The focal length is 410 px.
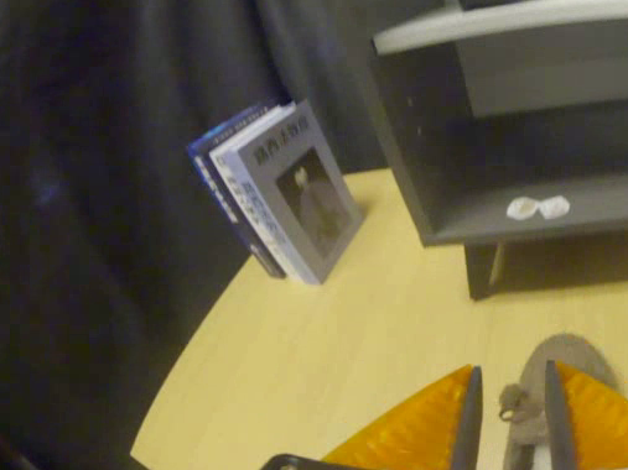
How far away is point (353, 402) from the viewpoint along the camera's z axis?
1.296ft

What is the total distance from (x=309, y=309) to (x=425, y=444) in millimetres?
463

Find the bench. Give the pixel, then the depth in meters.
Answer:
[332,344], 0.479 meters

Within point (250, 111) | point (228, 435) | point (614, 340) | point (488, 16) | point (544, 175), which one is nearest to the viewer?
point (488, 16)

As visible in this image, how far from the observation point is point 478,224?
34.0 centimetres

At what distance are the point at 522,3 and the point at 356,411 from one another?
0.438 meters

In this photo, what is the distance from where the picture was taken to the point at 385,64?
285 mm

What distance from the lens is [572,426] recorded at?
84mm

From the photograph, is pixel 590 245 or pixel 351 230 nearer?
pixel 590 245

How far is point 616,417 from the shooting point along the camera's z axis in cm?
8.1

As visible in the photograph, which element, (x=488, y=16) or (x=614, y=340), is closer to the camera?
(x=488, y=16)

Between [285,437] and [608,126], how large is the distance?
56.9cm

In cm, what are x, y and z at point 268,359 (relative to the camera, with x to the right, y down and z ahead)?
(-7.3, 17.7, 50.9)

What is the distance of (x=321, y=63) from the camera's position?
849 mm

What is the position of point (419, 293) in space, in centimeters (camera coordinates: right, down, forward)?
(12.5, 8.2, 47.9)

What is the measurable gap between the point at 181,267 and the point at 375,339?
544 millimetres

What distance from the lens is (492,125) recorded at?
0.497 m

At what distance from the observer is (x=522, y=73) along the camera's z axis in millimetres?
470
